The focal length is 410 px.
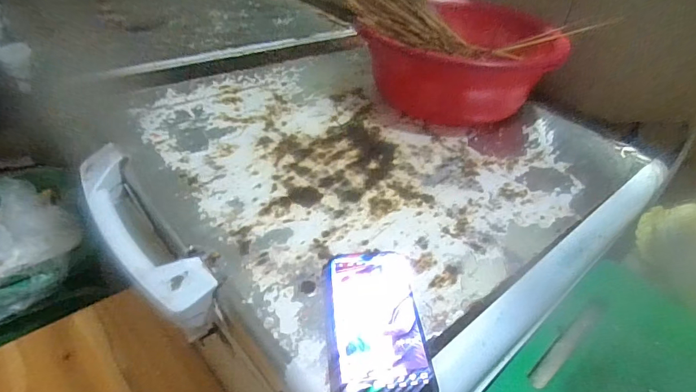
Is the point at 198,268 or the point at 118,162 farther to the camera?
the point at 118,162

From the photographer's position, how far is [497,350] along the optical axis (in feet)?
1.221

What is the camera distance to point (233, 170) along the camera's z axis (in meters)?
0.546

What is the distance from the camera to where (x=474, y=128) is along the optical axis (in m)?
0.661

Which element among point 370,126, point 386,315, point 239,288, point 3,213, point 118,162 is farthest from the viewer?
point 3,213

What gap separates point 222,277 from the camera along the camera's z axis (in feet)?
1.353

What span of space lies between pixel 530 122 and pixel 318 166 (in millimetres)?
385

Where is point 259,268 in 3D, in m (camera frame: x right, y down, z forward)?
(-0.087, 0.074, 0.420)

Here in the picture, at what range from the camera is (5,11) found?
38.03 inches

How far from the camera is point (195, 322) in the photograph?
42.2cm

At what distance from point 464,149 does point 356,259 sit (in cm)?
29.3

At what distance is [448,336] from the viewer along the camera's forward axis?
359 mm

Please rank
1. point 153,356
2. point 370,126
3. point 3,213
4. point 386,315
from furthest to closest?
point 3,213, point 153,356, point 370,126, point 386,315

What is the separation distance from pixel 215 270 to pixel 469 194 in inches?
12.57

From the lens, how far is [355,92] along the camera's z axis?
75.0cm

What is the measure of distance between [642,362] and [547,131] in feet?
1.270

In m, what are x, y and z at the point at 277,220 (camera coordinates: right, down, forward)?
(-0.079, 0.029, 0.475)

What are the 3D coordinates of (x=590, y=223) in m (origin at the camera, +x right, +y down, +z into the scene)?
(0.306, 0.035, 0.483)

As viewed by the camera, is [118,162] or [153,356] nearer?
[118,162]

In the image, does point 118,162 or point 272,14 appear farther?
point 272,14

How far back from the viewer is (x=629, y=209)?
1.745 feet

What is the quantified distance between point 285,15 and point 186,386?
85.4 cm

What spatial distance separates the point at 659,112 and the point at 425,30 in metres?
0.417
